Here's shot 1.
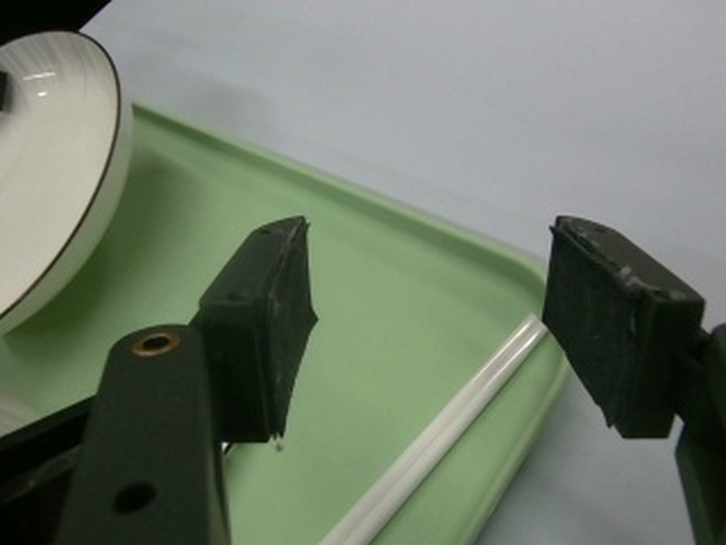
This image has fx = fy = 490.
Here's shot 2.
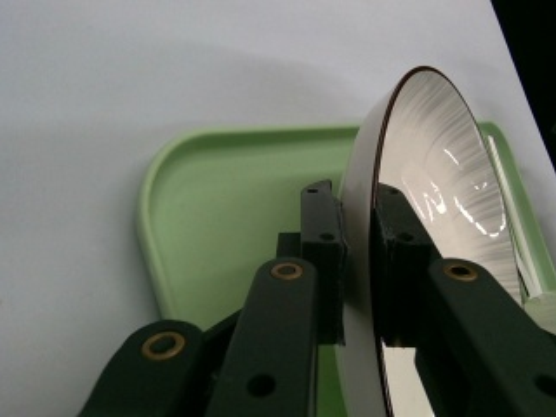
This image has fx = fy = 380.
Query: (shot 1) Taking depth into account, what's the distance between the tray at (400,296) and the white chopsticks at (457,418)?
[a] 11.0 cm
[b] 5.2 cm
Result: b
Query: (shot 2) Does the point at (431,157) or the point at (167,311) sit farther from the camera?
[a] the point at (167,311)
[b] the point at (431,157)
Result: b
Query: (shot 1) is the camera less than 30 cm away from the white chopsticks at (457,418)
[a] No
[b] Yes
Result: b
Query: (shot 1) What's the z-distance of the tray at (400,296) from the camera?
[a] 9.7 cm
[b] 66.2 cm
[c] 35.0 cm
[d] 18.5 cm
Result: d
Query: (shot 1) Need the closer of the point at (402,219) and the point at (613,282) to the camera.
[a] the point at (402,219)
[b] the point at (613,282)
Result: b
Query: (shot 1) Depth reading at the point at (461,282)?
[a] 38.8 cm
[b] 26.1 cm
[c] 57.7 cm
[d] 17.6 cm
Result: d
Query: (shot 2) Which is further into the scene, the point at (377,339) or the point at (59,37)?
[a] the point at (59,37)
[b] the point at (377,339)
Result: a
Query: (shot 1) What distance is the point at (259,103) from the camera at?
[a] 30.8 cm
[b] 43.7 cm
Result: a
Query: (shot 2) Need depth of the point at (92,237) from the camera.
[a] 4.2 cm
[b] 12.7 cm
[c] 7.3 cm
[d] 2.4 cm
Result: b
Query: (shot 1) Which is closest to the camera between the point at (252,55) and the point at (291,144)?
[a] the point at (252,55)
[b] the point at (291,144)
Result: b
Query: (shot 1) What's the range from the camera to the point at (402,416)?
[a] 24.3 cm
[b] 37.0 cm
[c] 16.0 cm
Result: c
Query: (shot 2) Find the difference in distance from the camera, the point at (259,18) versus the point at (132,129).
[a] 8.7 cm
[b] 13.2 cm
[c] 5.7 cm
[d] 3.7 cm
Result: c
